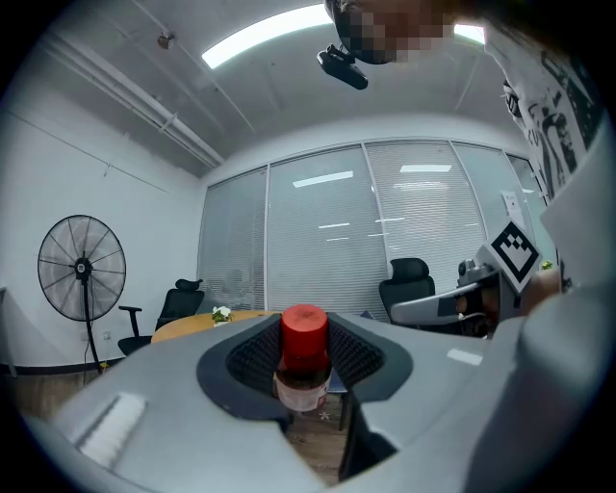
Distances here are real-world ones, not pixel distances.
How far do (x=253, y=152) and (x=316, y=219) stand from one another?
1.269 m

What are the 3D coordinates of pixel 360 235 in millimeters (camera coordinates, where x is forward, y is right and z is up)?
(1179, 472, 96)

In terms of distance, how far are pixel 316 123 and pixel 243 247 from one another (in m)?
1.707

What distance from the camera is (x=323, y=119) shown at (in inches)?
55.96

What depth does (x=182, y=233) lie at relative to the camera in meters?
1.566

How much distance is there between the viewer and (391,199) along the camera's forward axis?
111.8cm

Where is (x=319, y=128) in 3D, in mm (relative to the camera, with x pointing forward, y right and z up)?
(1418, 170, 1386)

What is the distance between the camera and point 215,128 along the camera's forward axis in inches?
66.75

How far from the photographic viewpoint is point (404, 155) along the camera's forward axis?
1113mm

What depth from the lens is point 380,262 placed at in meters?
1.101

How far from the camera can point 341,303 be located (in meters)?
1.149

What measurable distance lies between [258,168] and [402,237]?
169.8cm

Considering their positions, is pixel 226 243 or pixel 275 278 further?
pixel 226 243

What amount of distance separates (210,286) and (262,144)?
191.1cm

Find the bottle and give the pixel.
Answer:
[303, 361]

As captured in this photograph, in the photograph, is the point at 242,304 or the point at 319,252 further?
the point at 242,304

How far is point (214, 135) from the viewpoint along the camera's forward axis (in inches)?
70.60

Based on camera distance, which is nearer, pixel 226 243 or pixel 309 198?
pixel 309 198
